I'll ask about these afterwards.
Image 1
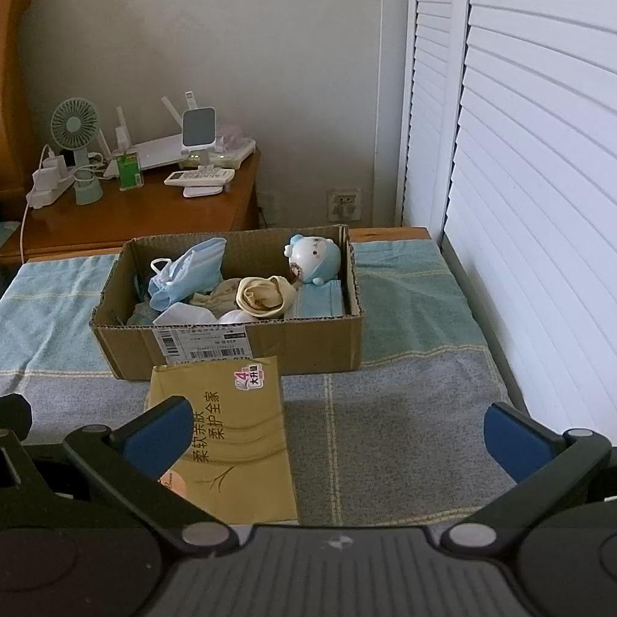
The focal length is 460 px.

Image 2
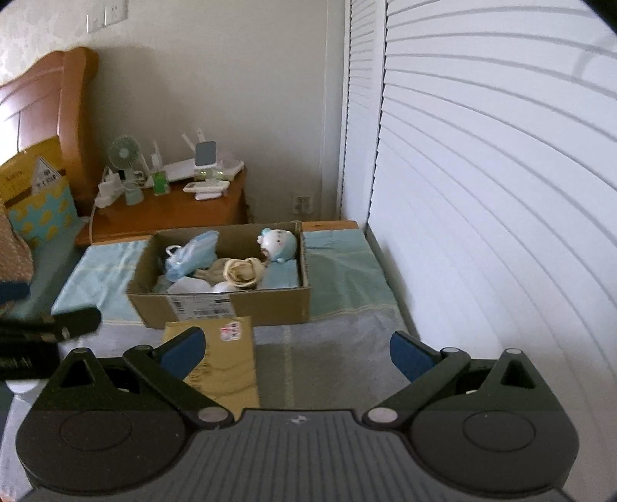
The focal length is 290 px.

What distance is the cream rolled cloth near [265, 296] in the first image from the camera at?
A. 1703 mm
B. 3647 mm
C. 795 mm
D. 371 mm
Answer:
D
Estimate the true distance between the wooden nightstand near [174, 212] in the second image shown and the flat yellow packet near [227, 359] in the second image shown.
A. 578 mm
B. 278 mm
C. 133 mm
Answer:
A
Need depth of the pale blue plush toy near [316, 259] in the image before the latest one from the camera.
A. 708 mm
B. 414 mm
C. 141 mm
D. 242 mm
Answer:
B
